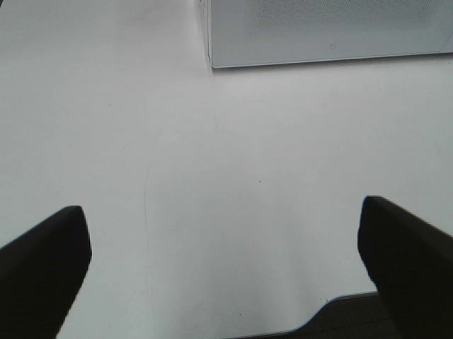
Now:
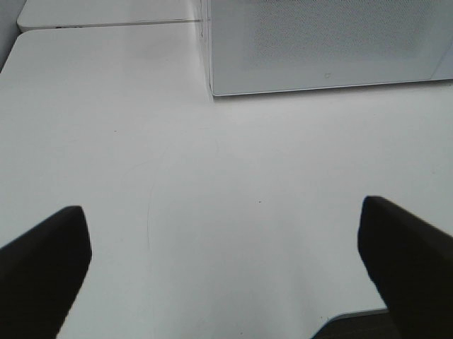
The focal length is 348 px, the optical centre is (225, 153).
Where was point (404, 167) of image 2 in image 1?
[409, 145]
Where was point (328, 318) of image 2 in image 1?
[327, 300]
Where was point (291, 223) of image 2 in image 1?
[291, 203]
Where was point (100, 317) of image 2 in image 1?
[97, 298]
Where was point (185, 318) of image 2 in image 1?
[183, 300]
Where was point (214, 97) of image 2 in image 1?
[213, 69]
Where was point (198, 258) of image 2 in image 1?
[196, 238]
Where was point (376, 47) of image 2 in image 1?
[385, 17]
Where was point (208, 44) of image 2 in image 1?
[207, 11]
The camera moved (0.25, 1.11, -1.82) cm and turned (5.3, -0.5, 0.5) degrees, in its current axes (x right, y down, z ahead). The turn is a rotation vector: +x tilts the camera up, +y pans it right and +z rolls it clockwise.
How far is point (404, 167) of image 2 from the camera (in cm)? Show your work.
Same point in image 1: (409, 145)
Lens distortion: small
With the camera's turn undone = (409, 145) rotated by (-5.3, 0.5, -0.5) degrees = (413, 176)
Disparity in x = 413 − 404 = 9 px, too small to triangulate
Estimated depth ≈ 47.4 cm
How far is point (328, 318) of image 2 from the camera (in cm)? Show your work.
Same point in image 1: (327, 300)
Lens distortion: small
With the camera's turn undone = (327, 300) rotated by (-5.3, 0.5, -0.5) degrees = (336, 339)
Disparity in y = 339 − 318 = 21 px
Pixels from centre = 339 − 153 = 186 px
Depth = (focal length × move down − pixels from centre × move ahead) ÷ disparity = (348 × 1.11 − 186 × (-1.82)) ÷ 21 = (386.28 − (-338.52)) ÷ 21 = 724.8 ÷ 21 = 34.5 cm
